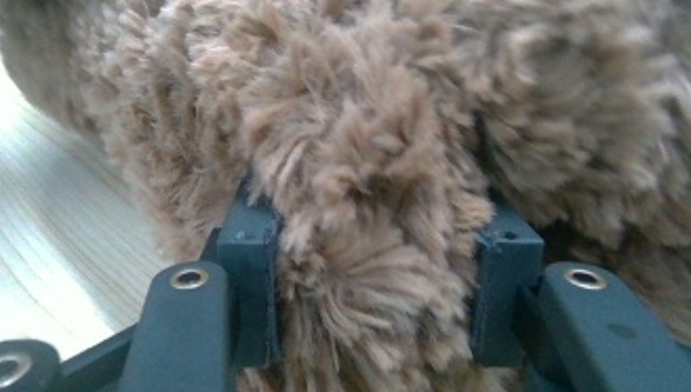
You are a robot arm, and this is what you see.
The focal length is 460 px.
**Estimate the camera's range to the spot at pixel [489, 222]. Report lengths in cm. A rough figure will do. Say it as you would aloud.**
eight centimetres

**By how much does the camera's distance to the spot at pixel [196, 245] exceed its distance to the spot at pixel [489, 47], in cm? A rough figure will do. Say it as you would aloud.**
two centimetres

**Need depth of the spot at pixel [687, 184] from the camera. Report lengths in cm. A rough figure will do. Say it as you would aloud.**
eight centimetres

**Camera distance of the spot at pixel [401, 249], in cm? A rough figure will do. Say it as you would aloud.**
seven centimetres

